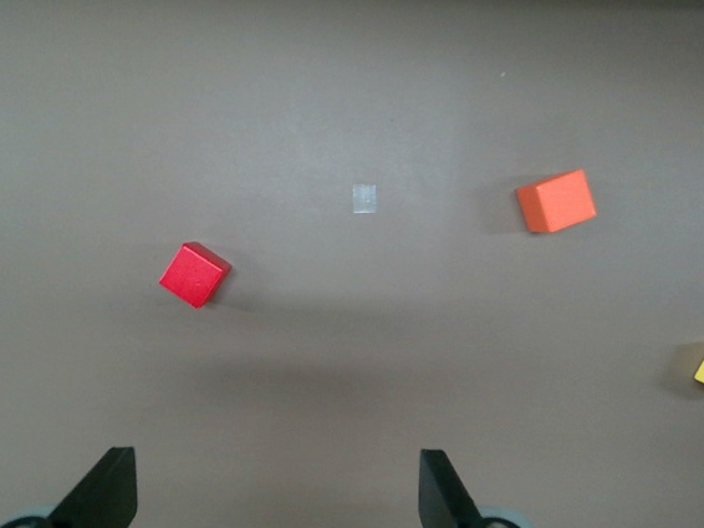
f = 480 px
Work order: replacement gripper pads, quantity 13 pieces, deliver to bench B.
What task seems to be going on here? Picking up blocks
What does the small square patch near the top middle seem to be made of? It looks like a piece of clear, shiny tape or plastic film.
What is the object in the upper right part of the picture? It is an orange block.
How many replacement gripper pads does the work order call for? The work order calls for 13 pieces.
Looking at the red block located at (x=194, y=275), how wide is it in cm? Leave out the unit. 5.4
